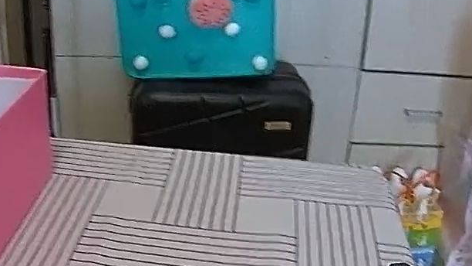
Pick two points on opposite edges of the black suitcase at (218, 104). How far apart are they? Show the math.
True size: about 35.0 cm
Endpoints: (130, 99), (311, 111)
Size in the image = sqrt((311 - 130)^2 + (111 - 99)^2) = 181 px
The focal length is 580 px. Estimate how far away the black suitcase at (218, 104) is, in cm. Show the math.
Distance = focal length * true size / size in the image = 580 * 35.0 / 181 = 112.2 cm
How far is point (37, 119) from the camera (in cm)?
50.9
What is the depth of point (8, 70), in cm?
52.4
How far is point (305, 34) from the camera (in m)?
1.248
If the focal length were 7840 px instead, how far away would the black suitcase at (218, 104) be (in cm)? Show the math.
Distance = focal length * true size / size in the image = 7840 * 35.0 / 181 = 1516.0 cm
